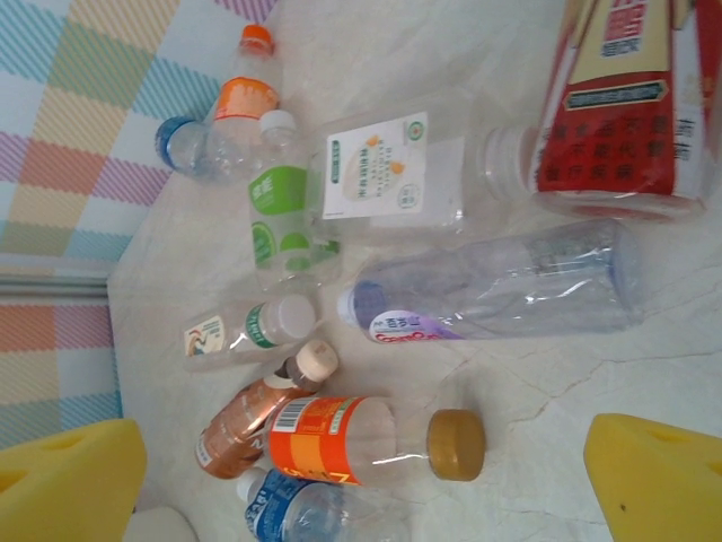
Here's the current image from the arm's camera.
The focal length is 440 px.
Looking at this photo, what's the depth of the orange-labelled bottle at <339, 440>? roughly 11.2 inches
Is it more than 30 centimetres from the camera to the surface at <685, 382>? no
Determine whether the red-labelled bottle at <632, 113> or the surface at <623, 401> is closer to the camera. the red-labelled bottle at <632, 113>
